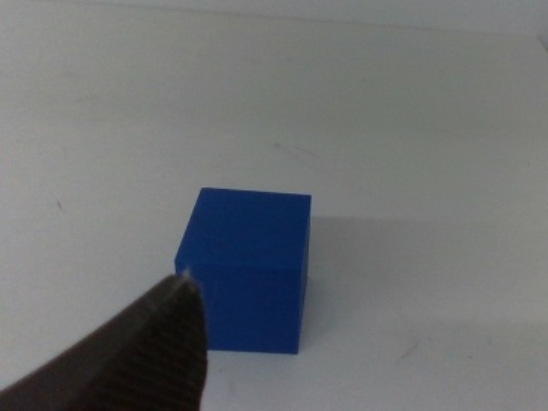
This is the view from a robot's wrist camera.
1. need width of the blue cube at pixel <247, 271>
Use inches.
A grasp on the blue cube at pixel <247, 271> requires a jaw opening of about 2.0 in.
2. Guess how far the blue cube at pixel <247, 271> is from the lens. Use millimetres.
The camera is separated from the blue cube at pixel <247, 271> by 269 mm.
